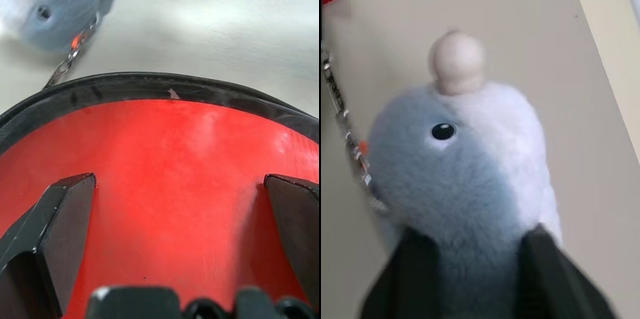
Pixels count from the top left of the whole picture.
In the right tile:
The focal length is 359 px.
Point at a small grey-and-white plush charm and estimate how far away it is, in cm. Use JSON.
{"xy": [461, 192], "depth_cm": 8.1}
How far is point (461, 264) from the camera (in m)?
0.081
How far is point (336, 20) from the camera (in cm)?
15.1
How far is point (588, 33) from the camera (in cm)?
36.0
